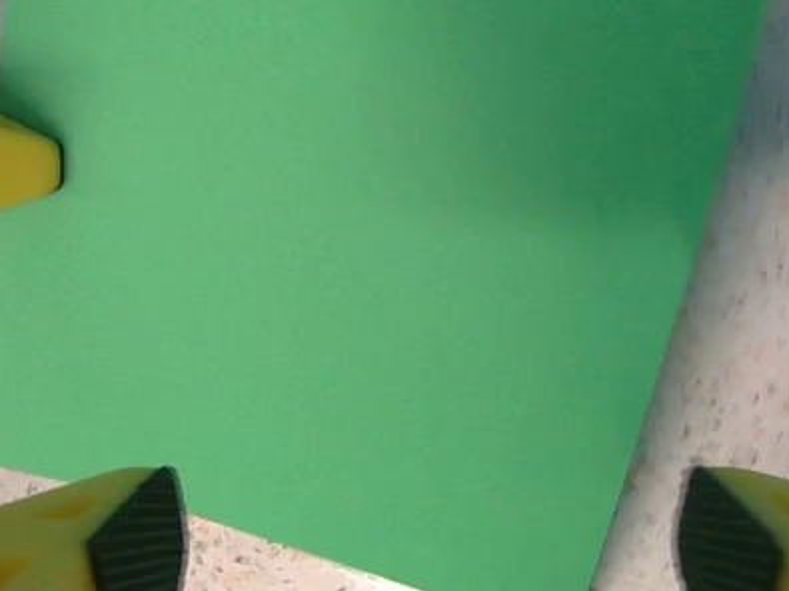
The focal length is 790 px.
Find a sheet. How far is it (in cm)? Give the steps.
Position in the image: (356, 208)
Endpoints: (69, 171), (680, 304)
Span in pixels = sqrt((680 - 69)^2 + (304 - 171)^2) = 625 px
Physical span ≈ 17.3 cm
Depth = focal length * physical span / span in pixels = 790 * 17.3 / 625 = 21.9 cm
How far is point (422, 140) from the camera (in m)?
0.20
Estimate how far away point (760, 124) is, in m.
0.23
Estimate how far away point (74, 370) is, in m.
0.24
